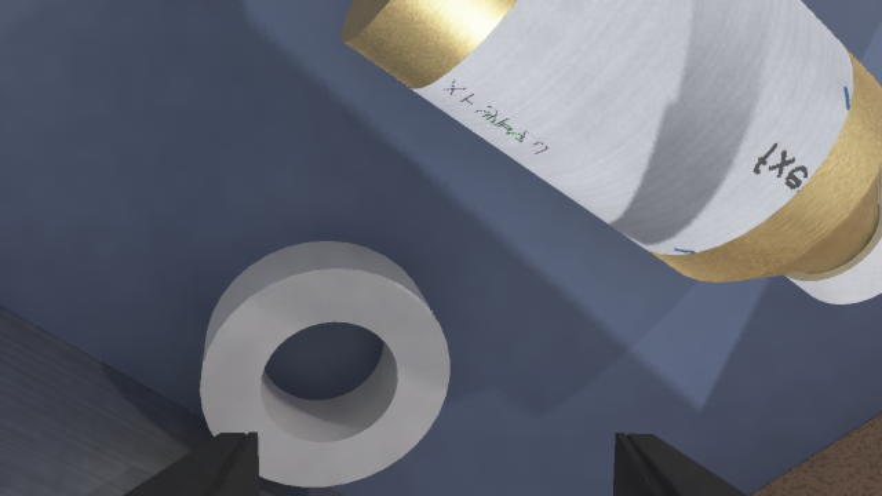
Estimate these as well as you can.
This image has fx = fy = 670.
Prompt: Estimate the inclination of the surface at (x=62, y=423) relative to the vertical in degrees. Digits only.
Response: 0

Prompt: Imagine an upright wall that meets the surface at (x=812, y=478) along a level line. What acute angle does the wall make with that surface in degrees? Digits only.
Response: 0

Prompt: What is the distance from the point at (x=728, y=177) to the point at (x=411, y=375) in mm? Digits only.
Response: 84

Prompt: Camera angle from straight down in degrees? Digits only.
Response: 25

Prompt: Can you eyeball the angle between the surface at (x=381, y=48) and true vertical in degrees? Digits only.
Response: 22

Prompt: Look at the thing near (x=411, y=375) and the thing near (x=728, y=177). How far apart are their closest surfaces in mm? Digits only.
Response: 38

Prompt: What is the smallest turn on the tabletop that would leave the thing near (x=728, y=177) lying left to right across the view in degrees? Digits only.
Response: 35

